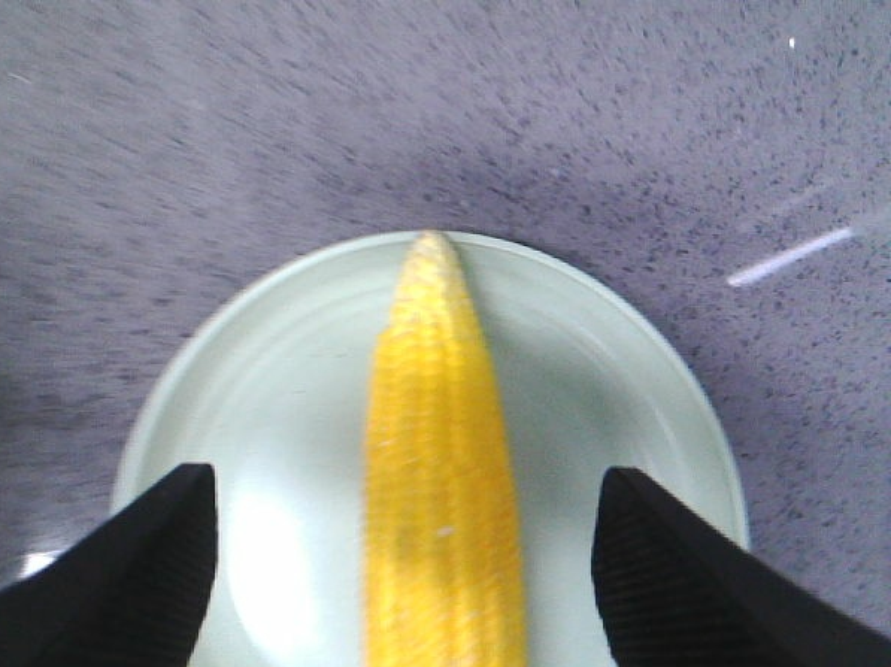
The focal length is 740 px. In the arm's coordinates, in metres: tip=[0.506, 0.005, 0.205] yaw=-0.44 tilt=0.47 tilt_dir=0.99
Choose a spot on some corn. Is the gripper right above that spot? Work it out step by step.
Corn: at (445, 637)
Spot straight below the gripper: (387, 467)
Gap right in the image ~ 0.017 m
Gap up in the image ~ -0.046 m
Image right, in the arm's axes = (cos(yaw), sin(yaw)) = (cos(-0.44), sin(-0.44)) = (0.905, -0.426)
Image up, in the arm's axes = (-sin(yaw), cos(yaw)) = (0.426, 0.905)
Move = gap right * image right + gap up * image up = 0.017 * (0.905, -0.426) + (-0.046) * (0.426, 0.905) = (-0.004, -0.049) m
Target = tip + move = (0.506, 0.005) + (-0.004, -0.049) = (0.502, -0.044) m
Distance to move = sqrt((-0.004)**2 + (-0.049)**2) = 0.049 m
Lined up (within 0.02 m)? 0.049 >= 0.02, so no
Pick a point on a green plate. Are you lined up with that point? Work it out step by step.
Green plate: at (258, 399)
Spot straight below the gripper: (387, 467)
Gap right in the image ~ -0.041 m
Gap up in the image ~ 0.019 m
Image right, in the arm's axes = (cos(yaw), sin(yaw)) = (cos(-0.44), sin(-0.44)) = (0.905, -0.426)
Image up, in the arm's axes = (-sin(yaw), cos(yaw)) = (0.426, 0.905)
Move = gap right * image right + gap up * image up = -0.041 * (0.905, -0.426) + 0.019 * (0.426, 0.905) = (-0.029, 0.035) m
Target = tip + move = (0.506, 0.005) + (-0.029, 0.035) = (0.477, 0.040) m
Distance to move = sqrt((-0.029)**2 + 0.035**2) = 0.045 m
Lined up (within 0.02 m)? 0.045 >= 0.02, so no
